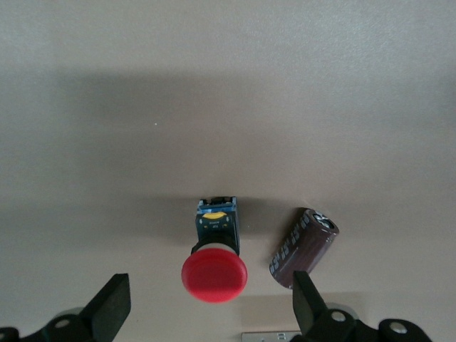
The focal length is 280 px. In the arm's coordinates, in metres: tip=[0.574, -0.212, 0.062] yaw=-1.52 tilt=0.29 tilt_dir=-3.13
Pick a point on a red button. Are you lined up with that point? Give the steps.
Red button: pixel (214, 272)
Where the gripper would land: (212, 278)
Error right in the image ~ 0.002 m
Error up in the image ~ 0.008 m
Image right, in the arm's axes = (cos(yaw), sin(yaw)) = (cos(-1.52), sin(-1.52)) = (0.051, -0.999)
Image up, in the arm's axes = (-sin(yaw), cos(yaw)) = (0.999, 0.051)
Move = error right * image right + error up * image up = 0.002 * (0.051, -0.999) + 0.008 * (0.999, 0.051) = (0.008, -0.002) m
Goal = tip + move = (0.574, -0.212) + (0.008, -0.002) = (0.582, -0.214) m
Length of the move = sqrt(0.008**2 + (-0.002)**2) = 0.008 m
Lined up (within 0.02 m)? 0.008 < 0.02, so yes
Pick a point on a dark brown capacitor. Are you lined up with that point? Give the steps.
Dark brown capacitor: pixel (314, 231)
Where the gripper would land: (212, 278)
Error right in the image ~ 0.073 m
Error up in the image ~ 0.001 m
Image right, in the arm's axes = (cos(yaw), sin(yaw)) = (cos(-1.52), sin(-1.52)) = (0.051, -0.999)
Image up, in the arm's axes = (-sin(yaw), cos(yaw)) = (0.999, 0.051)
Move = error right * image right + error up * image up = 0.073 * (0.051, -0.999) + 0.001 * (0.999, 0.051) = (0.005, -0.073) m
Goal = tip + move = (0.574, -0.212) + (0.005, -0.073) = (0.579, -0.285) m
Length of the move = sqrt(0.005**2 + (-0.073)**2) = 0.073 m
Lined up (within 0.02 m)? 0.073 >= 0.02, so no
